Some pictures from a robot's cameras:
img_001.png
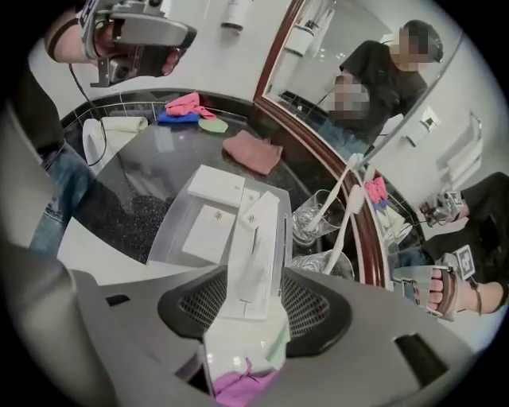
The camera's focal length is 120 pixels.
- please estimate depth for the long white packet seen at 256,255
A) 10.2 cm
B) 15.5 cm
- B)
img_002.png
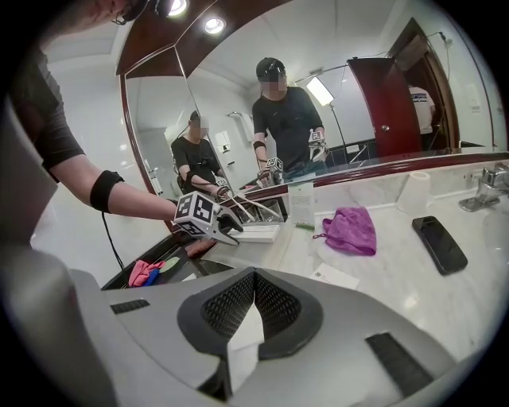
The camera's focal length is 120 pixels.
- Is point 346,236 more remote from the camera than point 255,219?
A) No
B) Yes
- A)
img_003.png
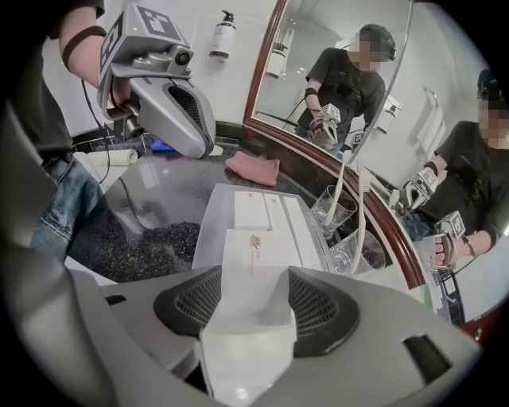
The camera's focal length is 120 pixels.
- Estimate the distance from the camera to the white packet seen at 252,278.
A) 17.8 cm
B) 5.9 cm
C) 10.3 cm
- C)
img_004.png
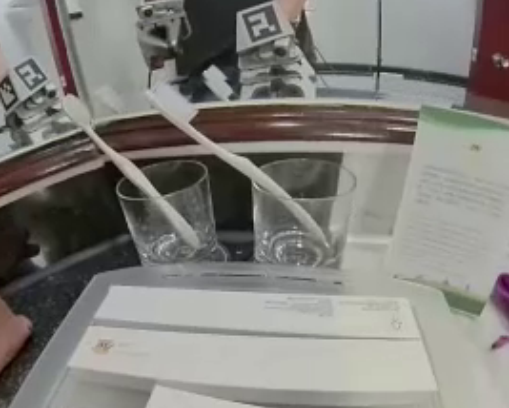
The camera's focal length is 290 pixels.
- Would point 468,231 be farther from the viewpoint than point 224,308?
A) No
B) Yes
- B)
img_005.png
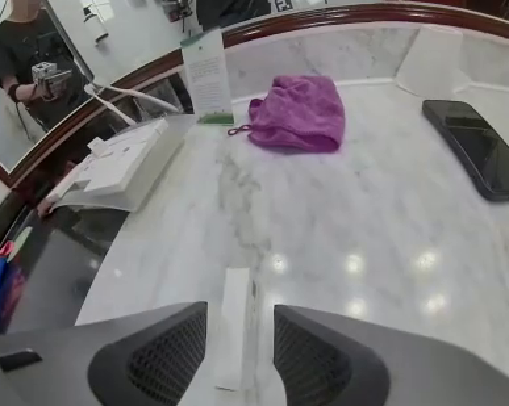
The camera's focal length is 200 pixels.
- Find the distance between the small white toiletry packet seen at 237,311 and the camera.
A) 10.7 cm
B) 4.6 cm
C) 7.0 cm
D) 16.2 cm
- A)
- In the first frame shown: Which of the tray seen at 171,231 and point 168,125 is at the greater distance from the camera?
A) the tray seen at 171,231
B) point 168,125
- B)
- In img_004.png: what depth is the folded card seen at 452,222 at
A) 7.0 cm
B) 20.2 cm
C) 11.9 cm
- B)
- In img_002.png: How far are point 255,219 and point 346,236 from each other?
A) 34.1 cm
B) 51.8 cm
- A)
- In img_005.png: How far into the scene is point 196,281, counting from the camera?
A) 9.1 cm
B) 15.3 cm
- B)
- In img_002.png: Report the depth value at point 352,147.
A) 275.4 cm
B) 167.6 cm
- B)
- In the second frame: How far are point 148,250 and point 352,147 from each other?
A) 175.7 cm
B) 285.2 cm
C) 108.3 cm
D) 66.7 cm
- B)
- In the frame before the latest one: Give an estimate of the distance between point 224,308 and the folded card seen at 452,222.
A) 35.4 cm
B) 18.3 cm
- B)
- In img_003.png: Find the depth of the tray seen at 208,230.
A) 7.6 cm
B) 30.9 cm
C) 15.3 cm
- C)
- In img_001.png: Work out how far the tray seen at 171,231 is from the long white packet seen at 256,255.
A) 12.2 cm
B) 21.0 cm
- A)
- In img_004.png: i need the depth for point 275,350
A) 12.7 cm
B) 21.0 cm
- A)
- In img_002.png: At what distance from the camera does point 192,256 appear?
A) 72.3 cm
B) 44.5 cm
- B)
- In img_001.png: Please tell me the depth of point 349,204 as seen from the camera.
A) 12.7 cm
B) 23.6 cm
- A)
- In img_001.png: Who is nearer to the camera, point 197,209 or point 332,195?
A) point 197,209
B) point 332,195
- A)
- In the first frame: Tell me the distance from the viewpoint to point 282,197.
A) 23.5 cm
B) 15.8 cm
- A)
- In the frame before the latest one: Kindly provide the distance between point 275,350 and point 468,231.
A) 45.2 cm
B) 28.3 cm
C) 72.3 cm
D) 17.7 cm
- D)
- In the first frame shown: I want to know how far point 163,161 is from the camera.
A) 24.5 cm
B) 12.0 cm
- A)
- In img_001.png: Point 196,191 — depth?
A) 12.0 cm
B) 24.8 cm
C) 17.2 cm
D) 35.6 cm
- C)
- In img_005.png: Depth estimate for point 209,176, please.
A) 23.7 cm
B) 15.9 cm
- A)
